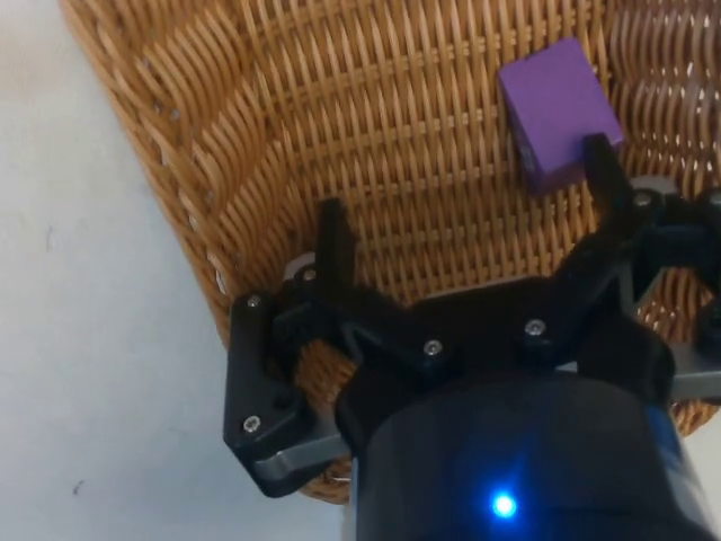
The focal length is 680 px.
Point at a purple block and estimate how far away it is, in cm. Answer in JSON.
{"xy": [557, 102], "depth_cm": 24.2}
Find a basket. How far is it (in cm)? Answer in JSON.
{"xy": [261, 109], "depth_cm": 25.2}
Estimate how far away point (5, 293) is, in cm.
31.5
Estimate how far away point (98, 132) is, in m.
0.271
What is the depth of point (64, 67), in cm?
25.5
